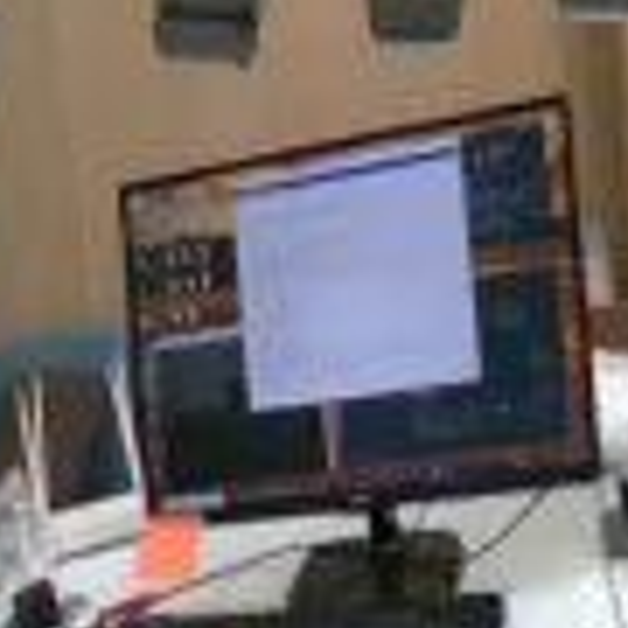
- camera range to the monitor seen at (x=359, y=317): 108.2 centimeters
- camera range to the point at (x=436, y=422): 105.9 centimeters
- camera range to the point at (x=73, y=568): 134.5 centimeters
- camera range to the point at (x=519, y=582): 103.3 centimeters
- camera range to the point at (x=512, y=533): 114.4 centimeters
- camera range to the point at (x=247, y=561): 123.1 centimeters
